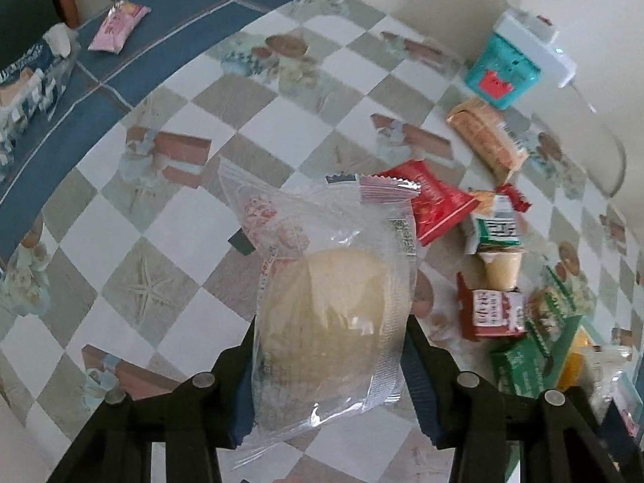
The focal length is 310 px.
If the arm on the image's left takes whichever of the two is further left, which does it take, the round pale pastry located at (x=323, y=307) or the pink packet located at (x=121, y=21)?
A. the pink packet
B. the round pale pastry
A
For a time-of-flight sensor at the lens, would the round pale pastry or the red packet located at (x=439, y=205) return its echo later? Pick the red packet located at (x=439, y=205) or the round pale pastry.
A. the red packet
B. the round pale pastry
A
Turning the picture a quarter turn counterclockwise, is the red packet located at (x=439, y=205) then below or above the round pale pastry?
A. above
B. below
A
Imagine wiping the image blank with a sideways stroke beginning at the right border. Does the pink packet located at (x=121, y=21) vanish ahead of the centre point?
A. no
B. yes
A
